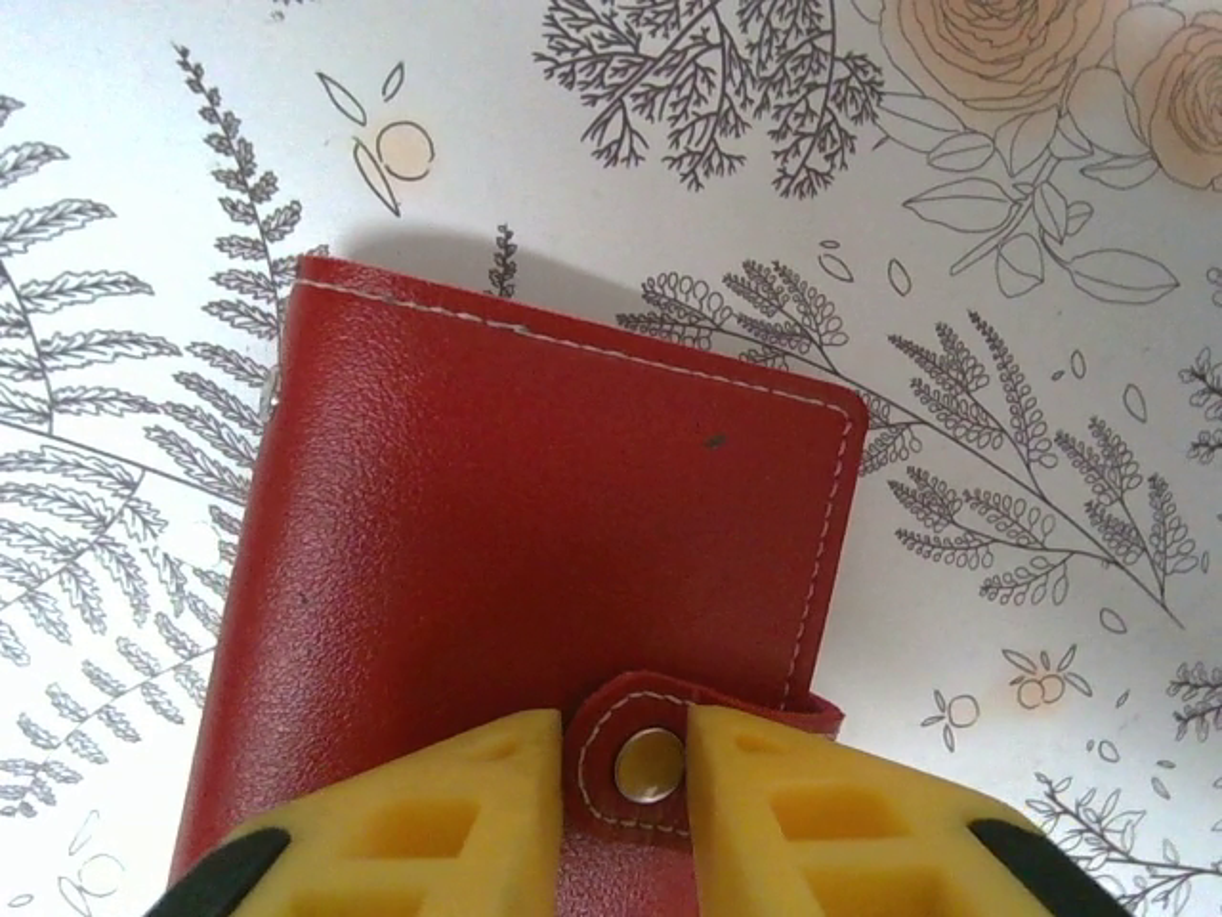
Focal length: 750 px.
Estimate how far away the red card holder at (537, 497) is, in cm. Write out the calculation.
True span: about 6.9 cm
Edges: (238, 565), (810, 686)
Span in pixels = sqrt((810 - 238)^2 + (686 - 565)^2) = 585 px
Depth = focal length * true span / span in pixels = 750 * 6.9 / 585 = 8.8 cm
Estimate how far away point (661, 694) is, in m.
0.09
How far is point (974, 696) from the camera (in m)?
0.12
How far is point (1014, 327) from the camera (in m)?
0.12
